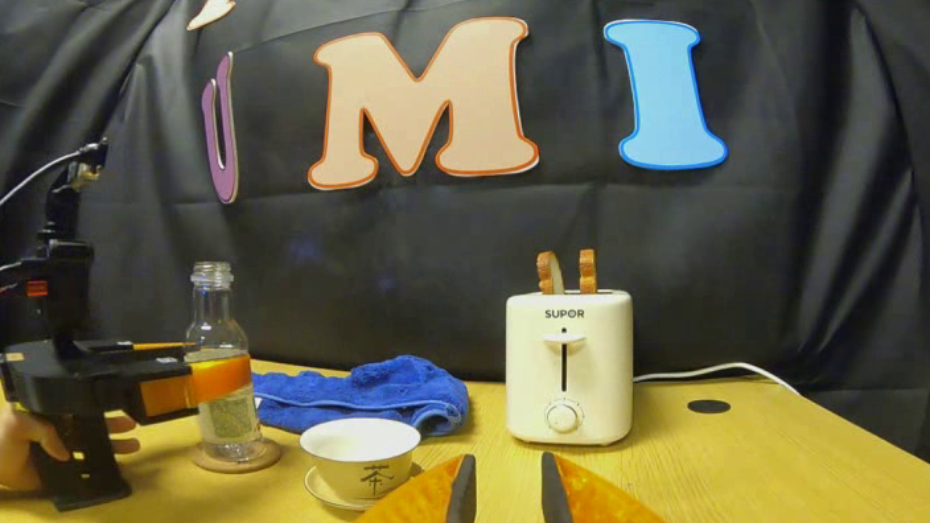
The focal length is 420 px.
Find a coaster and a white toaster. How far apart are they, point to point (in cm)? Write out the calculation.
Coaster: pixel (268, 456), depth: about 32.2 cm
White toaster: pixel (568, 330), depth: about 38.5 cm
Offset in the image plane: about 32.0 cm
Depth offset = 38.5 - 32.2 = 6.3 cm
Straight-line distance = sqrt(offset in the image plane^2 + depth offset^2) = sqrt(32.0^2 + 6.3^2) = 32.6 cm
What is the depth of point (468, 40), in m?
0.591
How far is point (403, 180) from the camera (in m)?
0.628
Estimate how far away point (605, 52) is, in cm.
57.6
